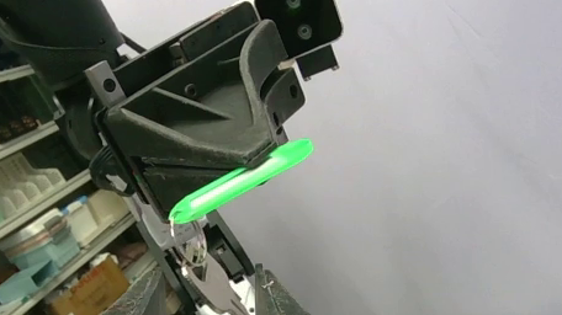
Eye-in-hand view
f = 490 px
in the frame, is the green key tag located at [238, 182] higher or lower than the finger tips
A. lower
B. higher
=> B. higher
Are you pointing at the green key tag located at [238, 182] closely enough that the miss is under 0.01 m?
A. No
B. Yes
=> A. No
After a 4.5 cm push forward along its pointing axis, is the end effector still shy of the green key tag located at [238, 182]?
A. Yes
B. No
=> B. No
